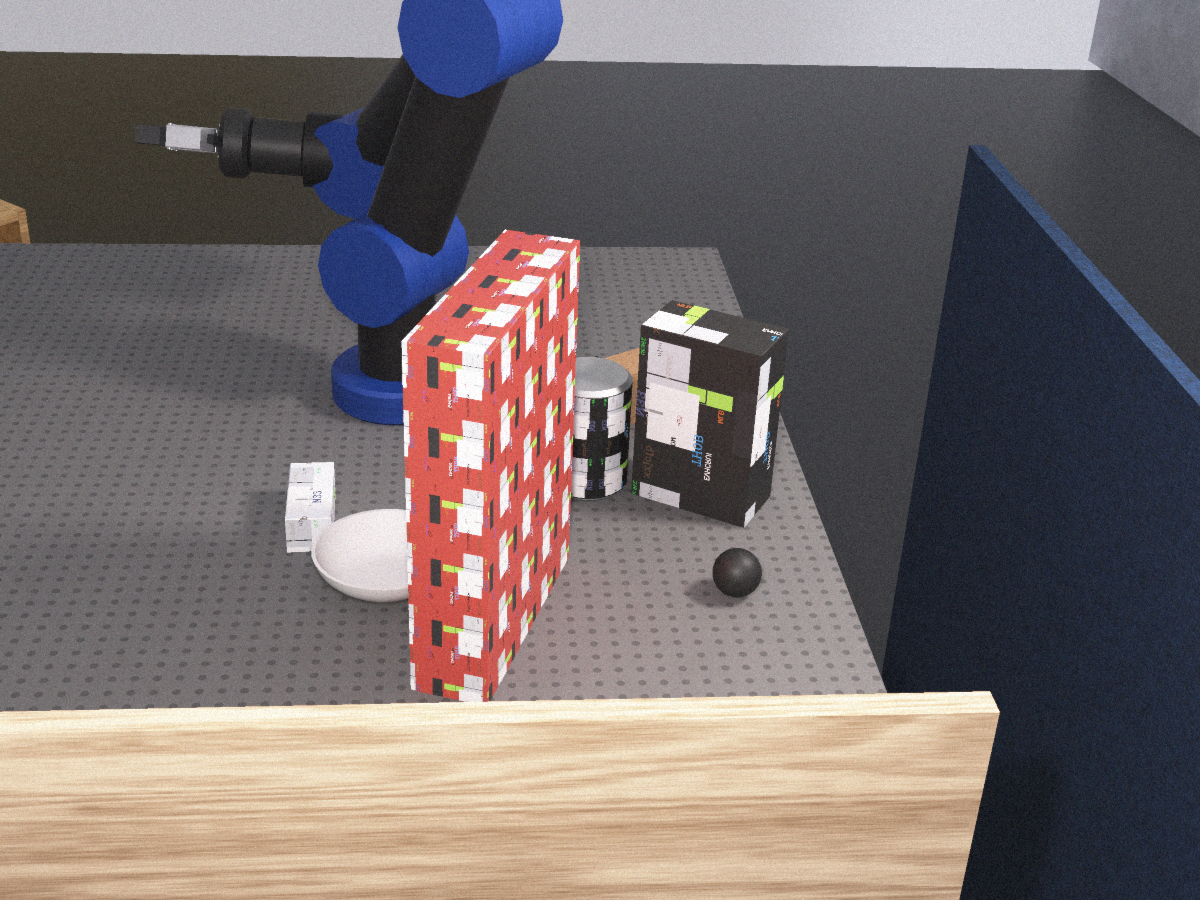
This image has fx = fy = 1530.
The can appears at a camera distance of 1.32 meters.
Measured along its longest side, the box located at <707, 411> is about 0.18 meters.
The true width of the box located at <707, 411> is 0.12 meters.
